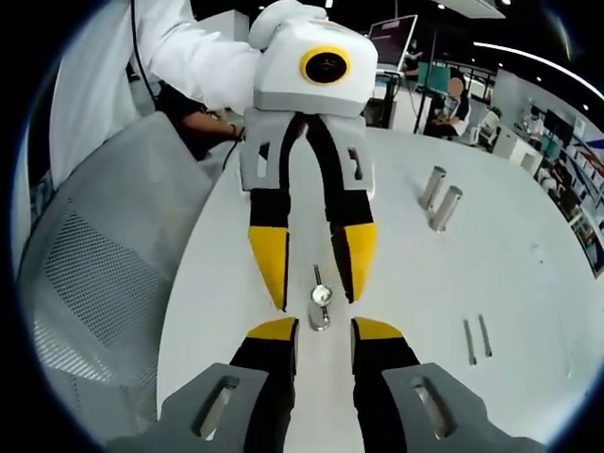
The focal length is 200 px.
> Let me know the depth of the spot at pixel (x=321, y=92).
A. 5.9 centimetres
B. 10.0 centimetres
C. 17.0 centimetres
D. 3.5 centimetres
B.
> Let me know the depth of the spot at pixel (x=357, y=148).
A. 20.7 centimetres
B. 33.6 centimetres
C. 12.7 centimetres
C.
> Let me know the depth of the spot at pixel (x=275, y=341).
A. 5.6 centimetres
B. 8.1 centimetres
B.
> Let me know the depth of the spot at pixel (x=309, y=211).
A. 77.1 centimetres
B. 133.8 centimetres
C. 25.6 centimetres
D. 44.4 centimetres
C.
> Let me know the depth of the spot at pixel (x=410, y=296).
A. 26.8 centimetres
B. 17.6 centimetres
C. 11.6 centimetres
B.
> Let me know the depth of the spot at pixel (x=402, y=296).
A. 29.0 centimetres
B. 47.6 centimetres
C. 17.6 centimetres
C.
